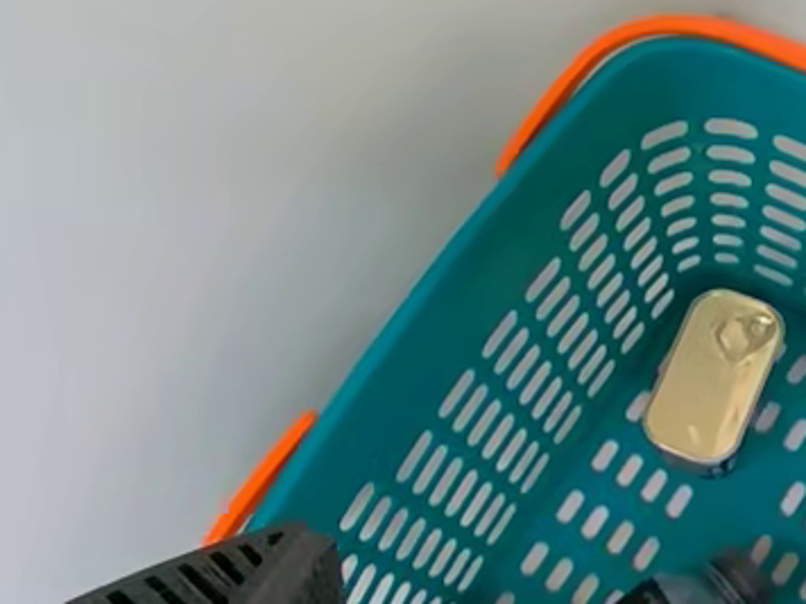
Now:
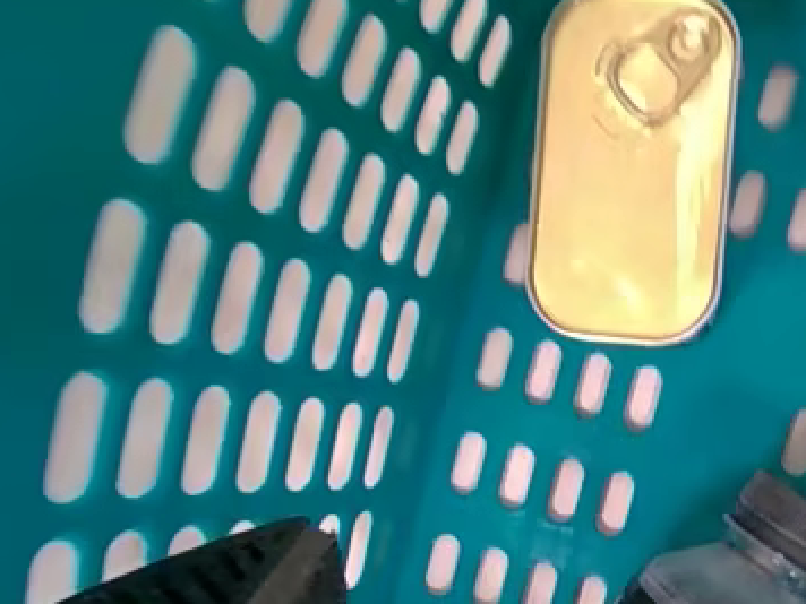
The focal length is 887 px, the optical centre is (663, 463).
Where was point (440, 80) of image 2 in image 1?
[634, 307]
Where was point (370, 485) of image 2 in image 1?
[522, 491]
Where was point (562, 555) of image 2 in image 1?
[605, 574]
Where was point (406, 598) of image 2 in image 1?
[505, 571]
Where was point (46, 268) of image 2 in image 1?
[486, 326]
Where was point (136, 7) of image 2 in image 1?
[552, 249]
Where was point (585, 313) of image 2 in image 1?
[667, 436]
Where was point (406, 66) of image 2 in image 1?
[623, 297]
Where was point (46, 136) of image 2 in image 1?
[510, 283]
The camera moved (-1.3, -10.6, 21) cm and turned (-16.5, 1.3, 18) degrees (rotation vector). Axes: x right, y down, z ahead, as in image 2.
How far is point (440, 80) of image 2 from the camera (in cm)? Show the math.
Match in image 1: (634, 307)
Lens distortion: small
Without the rotation = (634, 307) rotated by (16.5, -1.3, -18) degrees = (516, 48)
Disparity in x = 516 - 440 = 76 px
Pixels from centre = 516 - 663 = -147 px
Depth = (focal length * move right - pixels from centre * move ahead) / disparity = (887 * (-1.3) - (-147) * 21) / 76 = (-1153.1 - (-3087)) / 76 = 1933.9 / 76 = 25.4 cm
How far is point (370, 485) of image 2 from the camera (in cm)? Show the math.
Match in image 1: (522, 491)
Lens distortion: small
Without the rotation = (522, 491) rotated by (16.5, -1.3, -18) degrees = (473, 282)
Disparity in y = 282 - 485 = -203 px
Pixels from centre = 282 - 463 = -181 px
Depth = (focal length * move down - pixels from centre * move ahead) / disparity = (887 * (-10.6) - (-181) * 21) / (-203) = (-9402.2 - (-3801)) / (-203) = -5601.2 / (-203) = 27.6 cm
